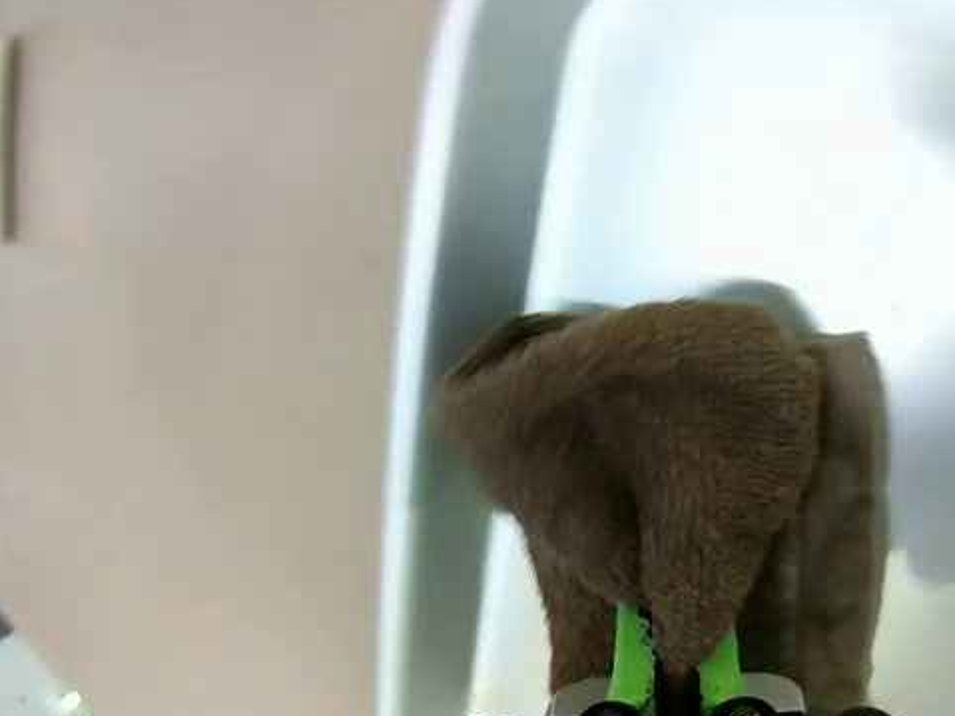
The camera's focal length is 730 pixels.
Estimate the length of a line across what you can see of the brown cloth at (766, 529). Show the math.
True size ≈ 7.2 cm
Edges: (549, 620), (884, 480)
Size in pixels = √((884 − 549)² + (620 − 480)²) = 363 px
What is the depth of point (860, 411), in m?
0.124
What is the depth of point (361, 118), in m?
0.168
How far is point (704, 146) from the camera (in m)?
0.132
